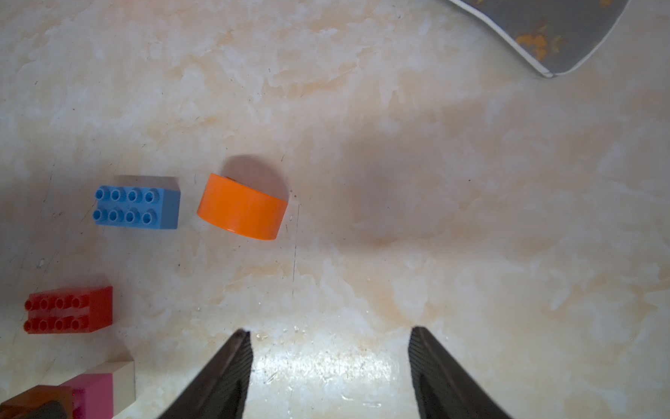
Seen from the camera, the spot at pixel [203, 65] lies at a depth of 9.1 in.
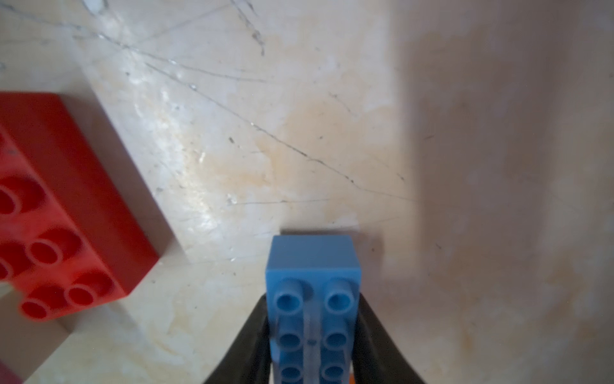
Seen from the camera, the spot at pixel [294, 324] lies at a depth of 2.9 in.
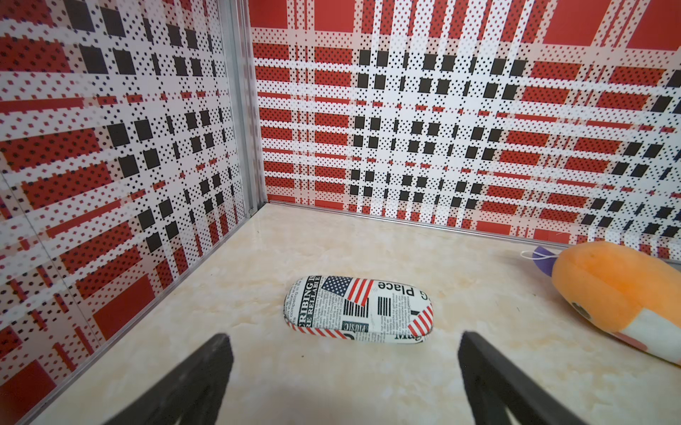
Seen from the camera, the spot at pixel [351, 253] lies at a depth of 15.1 in.
